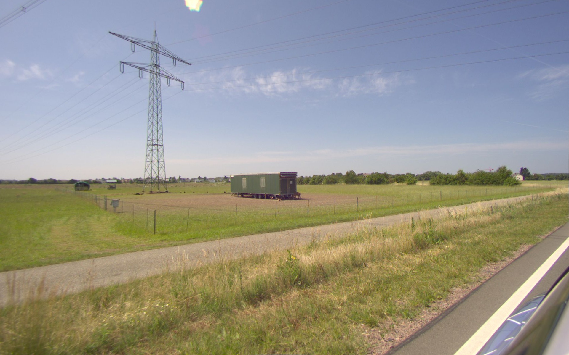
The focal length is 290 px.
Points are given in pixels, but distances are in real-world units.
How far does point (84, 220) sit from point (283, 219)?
11650mm

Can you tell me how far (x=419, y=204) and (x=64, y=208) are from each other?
30458 mm

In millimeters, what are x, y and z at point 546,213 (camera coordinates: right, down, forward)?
(11198, 1605, 12419)

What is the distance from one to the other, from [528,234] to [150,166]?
60.2 meters

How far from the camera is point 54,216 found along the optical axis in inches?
753

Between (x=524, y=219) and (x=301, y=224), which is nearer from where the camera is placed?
(x=524, y=219)

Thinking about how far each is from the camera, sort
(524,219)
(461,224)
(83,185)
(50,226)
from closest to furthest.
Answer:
(461,224)
(524,219)
(50,226)
(83,185)

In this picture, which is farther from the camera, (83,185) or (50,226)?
(83,185)

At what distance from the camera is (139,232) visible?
13.3 m

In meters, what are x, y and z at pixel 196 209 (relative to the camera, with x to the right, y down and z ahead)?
(-6.78, 2.75, 23.77)

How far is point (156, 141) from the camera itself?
61.2 metres

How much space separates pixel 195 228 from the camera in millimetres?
14070

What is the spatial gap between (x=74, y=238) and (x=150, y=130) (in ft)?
172

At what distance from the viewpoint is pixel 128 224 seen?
49.0ft

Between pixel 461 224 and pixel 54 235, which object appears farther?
pixel 54 235

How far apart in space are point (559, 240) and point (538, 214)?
6.62m

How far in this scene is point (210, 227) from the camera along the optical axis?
46.6 ft

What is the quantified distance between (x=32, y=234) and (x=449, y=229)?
16349 millimetres

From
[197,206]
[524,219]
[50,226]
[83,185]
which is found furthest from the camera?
[83,185]

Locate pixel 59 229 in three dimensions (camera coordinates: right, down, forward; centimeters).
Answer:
(-1074, 260, 1427)

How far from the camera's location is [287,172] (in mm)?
37590

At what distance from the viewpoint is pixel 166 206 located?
26.9 meters

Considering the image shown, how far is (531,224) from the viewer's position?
9.31 meters
